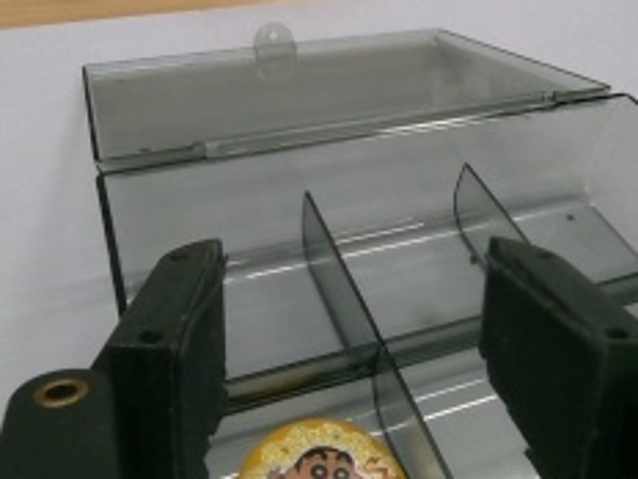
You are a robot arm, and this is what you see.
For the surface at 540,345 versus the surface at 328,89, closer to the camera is the surface at 540,345.
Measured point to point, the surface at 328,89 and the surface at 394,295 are 12.0 centimeters apart.
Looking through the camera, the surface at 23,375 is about 16.7 centimeters away.
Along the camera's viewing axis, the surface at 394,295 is 19.8 centimeters out.
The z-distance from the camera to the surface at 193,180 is 17.8 centimeters.
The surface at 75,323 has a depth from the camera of 18.1 centimeters.
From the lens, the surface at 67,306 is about 18.5 centimeters away.
